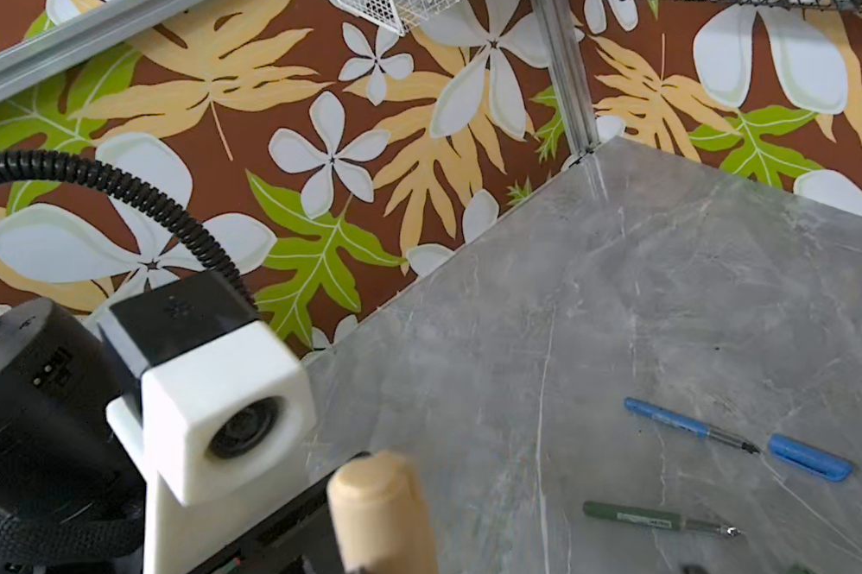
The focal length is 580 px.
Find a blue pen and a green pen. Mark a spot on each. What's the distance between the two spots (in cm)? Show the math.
Blue pen: at (813, 460), depth ~ 44.9 cm
Green pen: at (651, 518), depth ~ 45.9 cm
Gap in the image plane ~ 13.1 cm
Depth gap = 45.9 - 44.9 = 1.0 cm
Distance = sqrt(gap in the image plane**2 + depth gap**2) = sqrt(13.1**2 + 1.0**2) = 13.1 cm
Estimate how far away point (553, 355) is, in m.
0.626
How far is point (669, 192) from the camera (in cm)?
76.2
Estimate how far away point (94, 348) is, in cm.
20.3
